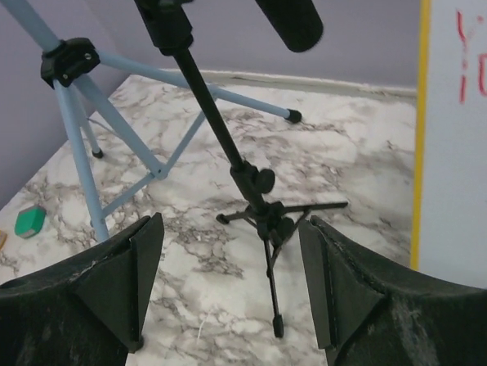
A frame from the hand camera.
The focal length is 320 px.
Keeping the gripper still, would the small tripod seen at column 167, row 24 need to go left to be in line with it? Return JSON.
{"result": false}
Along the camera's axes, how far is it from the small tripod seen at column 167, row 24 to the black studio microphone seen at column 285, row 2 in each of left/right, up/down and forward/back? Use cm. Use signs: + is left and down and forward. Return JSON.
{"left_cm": -7, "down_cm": -5, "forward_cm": 8}
